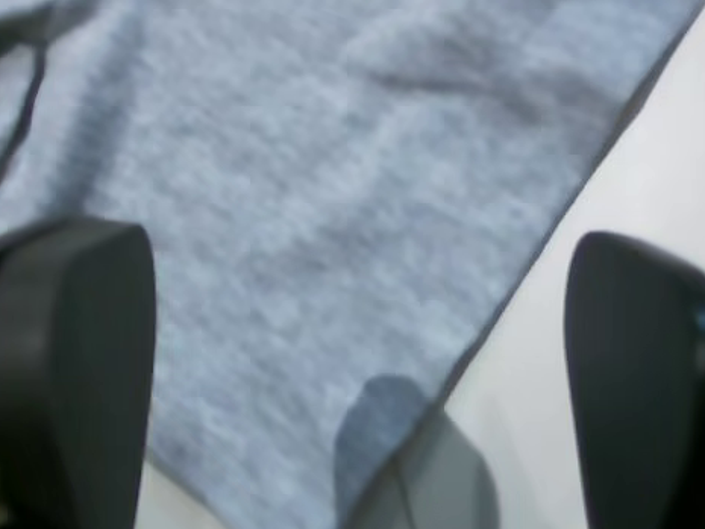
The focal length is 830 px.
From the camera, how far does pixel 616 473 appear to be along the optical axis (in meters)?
0.090

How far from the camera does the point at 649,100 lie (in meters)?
0.166

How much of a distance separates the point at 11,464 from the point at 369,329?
0.378 feet

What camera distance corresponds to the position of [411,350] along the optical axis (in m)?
0.182

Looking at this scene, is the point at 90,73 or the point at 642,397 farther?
the point at 90,73

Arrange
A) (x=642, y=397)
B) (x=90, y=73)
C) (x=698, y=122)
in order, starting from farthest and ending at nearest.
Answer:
(x=90, y=73)
(x=698, y=122)
(x=642, y=397)

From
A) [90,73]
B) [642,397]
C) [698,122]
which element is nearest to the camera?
[642,397]

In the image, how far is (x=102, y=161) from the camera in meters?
0.228

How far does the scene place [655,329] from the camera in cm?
8.5

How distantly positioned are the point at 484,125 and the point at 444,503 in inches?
3.22

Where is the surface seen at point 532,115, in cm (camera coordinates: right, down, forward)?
(3.8, -3.0, 17.9)

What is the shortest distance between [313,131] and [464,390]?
0.232ft

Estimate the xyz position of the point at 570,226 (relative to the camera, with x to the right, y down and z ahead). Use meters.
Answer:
(0.045, -0.007, 0.172)

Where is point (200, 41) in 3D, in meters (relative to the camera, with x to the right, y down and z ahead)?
(-0.038, -0.055, 0.217)

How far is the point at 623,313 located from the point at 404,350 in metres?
0.093

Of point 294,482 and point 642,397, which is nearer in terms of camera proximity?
point 642,397

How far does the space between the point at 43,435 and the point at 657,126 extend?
0.131 metres

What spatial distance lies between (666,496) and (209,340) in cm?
13.9

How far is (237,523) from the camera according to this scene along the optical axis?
0.190 m

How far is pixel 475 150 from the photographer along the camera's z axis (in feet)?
0.602

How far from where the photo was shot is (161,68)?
22.3 centimetres

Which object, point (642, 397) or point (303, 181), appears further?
point (303, 181)

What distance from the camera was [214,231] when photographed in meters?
0.207
